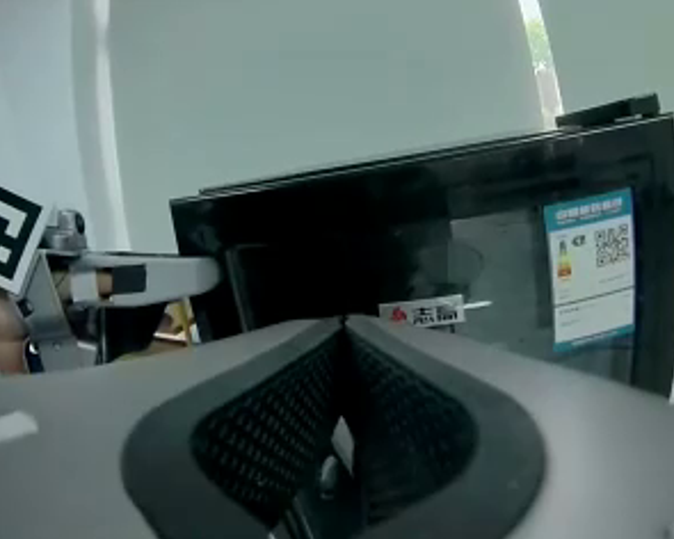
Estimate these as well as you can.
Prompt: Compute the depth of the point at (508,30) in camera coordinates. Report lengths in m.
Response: I'd say 0.744 m.

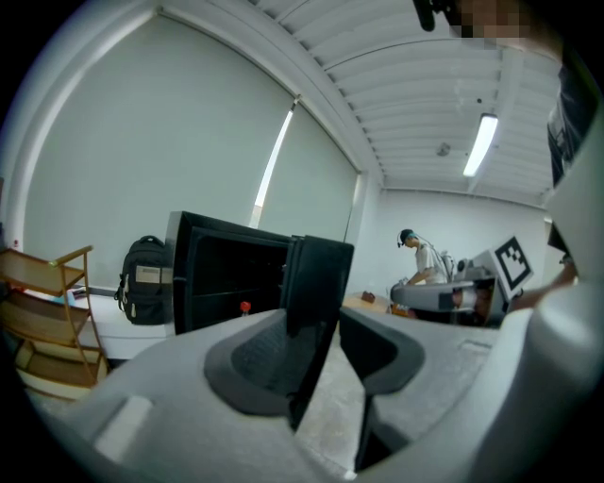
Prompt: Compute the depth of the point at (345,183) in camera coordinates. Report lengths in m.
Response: I'd say 2.006 m.

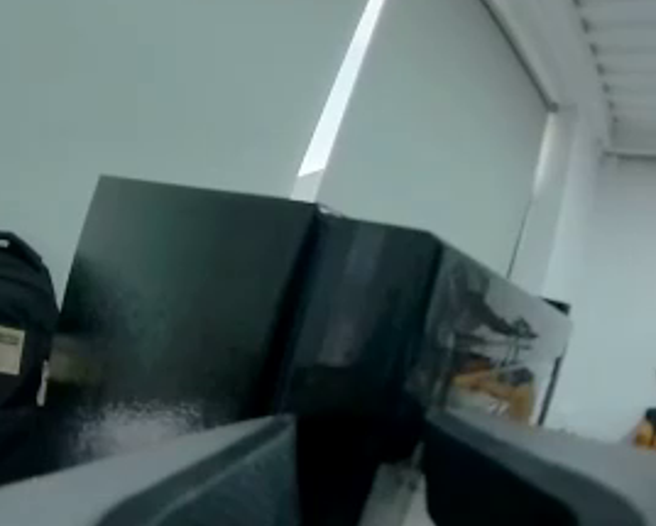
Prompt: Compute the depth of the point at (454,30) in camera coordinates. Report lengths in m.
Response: I'd say 1.324 m.

